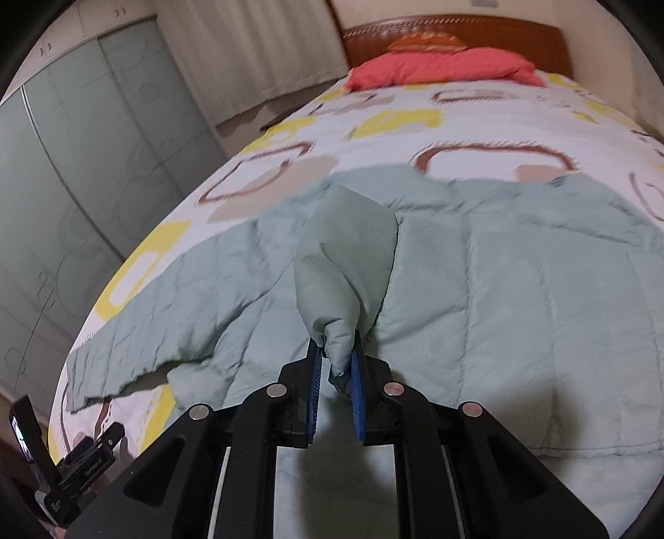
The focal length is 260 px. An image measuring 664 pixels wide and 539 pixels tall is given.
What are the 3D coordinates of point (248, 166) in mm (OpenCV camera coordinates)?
(-203, -258, 522)

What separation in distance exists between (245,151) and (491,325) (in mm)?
760

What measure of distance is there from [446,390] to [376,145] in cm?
38.1

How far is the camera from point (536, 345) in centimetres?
10.6

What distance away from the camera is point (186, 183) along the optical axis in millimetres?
1743

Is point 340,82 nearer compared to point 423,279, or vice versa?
point 423,279

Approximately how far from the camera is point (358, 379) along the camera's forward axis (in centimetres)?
8.3

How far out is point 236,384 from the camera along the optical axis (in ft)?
0.47

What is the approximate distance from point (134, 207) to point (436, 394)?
6.719 ft

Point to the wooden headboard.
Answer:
[452,35]

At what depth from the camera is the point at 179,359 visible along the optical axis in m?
0.16

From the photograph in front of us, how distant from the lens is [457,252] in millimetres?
160

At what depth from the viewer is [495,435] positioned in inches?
2.00

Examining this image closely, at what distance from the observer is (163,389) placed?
0.18m

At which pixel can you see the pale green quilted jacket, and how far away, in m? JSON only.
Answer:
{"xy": [477, 269], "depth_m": 0.148}

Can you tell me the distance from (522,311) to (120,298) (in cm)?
52.6

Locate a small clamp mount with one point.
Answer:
(83, 464)

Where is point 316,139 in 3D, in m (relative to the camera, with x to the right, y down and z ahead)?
(-0.046, -0.307, 0.500)

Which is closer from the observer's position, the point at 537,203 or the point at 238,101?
the point at 537,203
